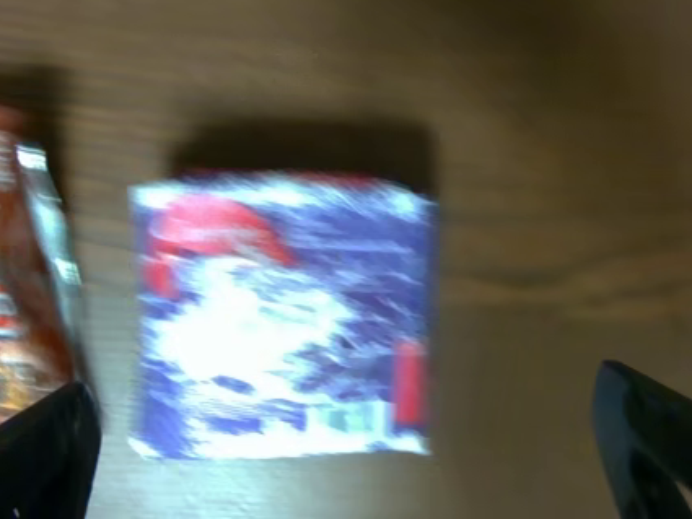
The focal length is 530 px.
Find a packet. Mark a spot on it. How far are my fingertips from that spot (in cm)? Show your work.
Where the fingertips would meet: pixel (329, 417), depth ≈ 9.5 cm
Packet: pixel (287, 257), depth ≈ 21.3 cm
Ahead = object depth - fingertip depth = 21.3 - 9.5 = 11.8 cm
Right of the fingertips ≈ -1.7 cm
Down from the fingertips ≈ -2.1 cm
Straight-line distance = sqrt(ahead^2 + right^2 + down^2) = sqrt(11.8^2 + (-1.7)^2 + (-2.1)^2) = 12.1 cm
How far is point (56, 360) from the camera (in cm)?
24.5
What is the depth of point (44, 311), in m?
0.243
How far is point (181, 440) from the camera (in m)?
0.219
